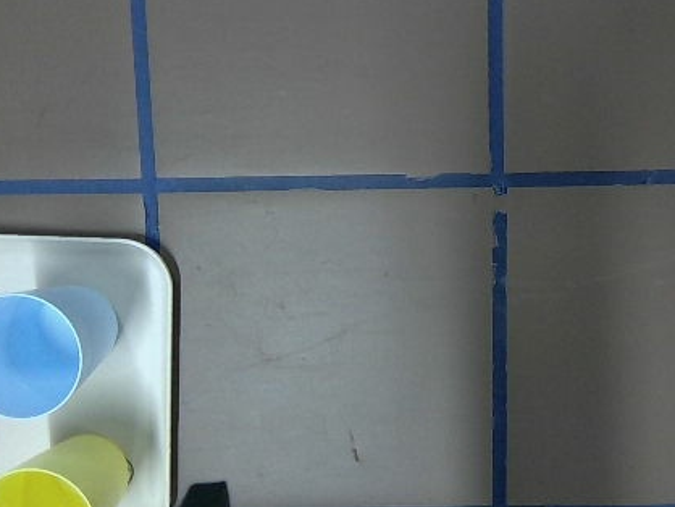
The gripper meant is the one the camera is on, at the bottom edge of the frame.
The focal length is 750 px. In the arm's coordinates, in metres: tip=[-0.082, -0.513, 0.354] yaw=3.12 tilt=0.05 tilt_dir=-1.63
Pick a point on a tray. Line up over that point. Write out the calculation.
Tray: at (121, 404)
Where the gripper would land: (418, 277)
Error right in the image ≈ -0.212 m
Error up in the image ≈ -0.087 m
Image right, in the arm's axes = (cos(yaw), sin(yaw)) = (cos(3.12), sin(3.12)) = (-1.000, 0.022)
Image up, in the arm's axes = (-sin(yaw), cos(yaw)) = (-0.022, -1.000)
Move = error right × image right + error up × image up = -0.212 × (-1.000, 0.022) + (-0.087) × (-0.022, -1.000) = (0.214, 0.082) m
New position = tip + move = (-0.082, -0.513) + (0.214, 0.082) = (0.132, -0.431) m
Length of the move = √(0.214² + 0.082²) = 0.229 m
Lined up to begin with (within 0.02 m)? 0.229 ≥ 0.02, so no
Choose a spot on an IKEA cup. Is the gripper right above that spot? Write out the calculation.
IKEA cup: at (28, 347)
Where the gripper would land: (418, 277)
Error right in the image ≈ -0.263 m
Error up in the image ≈ -0.039 m
Image right, in the arm's axes = (cos(yaw), sin(yaw)) = (cos(3.12), sin(3.12)) = (-1.000, 0.022)
Image up, in the arm's axes = (-sin(yaw), cos(yaw)) = (-0.022, -1.000)
Move = error right × image right + error up × image up = -0.263 × (-1.000, 0.022) + (-0.039) × (-0.022, -1.000) = (0.264, 0.033) m
New position = tip + move = (-0.082, -0.513) + (0.264, 0.033) = (0.182, -0.480) m
Length of the move = √(0.264² + 0.033²) = 0.266 m
Lined up (within 0.02 m)? 0.266 ≥ 0.02, so no
